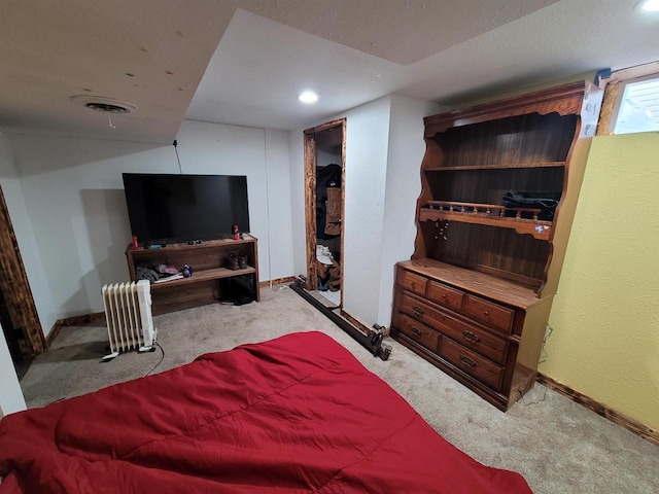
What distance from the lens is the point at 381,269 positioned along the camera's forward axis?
253cm

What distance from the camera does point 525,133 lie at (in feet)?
6.69

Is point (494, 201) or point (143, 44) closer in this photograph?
point (143, 44)

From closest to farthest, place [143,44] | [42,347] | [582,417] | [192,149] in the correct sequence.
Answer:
[143,44], [582,417], [42,347], [192,149]

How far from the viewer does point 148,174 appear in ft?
9.09

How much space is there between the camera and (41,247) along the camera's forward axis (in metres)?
2.68

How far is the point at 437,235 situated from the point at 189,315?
2844 millimetres

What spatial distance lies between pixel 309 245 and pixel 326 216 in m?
0.55

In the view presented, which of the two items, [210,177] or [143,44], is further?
[210,177]

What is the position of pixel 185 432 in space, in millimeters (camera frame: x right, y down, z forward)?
(-512, 663, 972)

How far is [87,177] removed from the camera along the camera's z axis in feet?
9.05

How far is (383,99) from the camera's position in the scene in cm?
226

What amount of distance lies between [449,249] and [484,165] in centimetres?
82

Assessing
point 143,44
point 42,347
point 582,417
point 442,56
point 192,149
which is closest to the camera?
point 143,44

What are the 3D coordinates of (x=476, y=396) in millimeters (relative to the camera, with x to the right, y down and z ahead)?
(1072, 1094, 1990)

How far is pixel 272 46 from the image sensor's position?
55.6 inches

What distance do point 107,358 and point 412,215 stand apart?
2.95m

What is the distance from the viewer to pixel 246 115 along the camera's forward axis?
2.87 metres

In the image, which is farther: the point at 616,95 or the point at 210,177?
the point at 210,177

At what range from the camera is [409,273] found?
2457 mm

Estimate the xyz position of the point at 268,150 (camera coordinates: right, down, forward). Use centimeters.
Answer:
(-81, -128, 362)

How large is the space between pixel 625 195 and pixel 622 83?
692 mm

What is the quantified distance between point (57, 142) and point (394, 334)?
3.74 m
